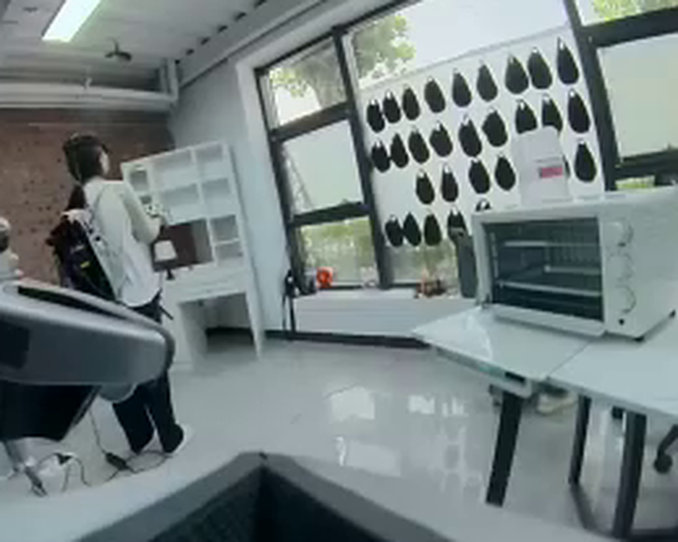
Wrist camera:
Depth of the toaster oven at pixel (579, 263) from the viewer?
81 centimeters.
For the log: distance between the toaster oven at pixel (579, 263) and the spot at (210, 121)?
368 centimeters.
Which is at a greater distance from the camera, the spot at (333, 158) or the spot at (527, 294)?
The spot at (333, 158).
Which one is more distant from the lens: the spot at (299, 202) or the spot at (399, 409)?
The spot at (299, 202).
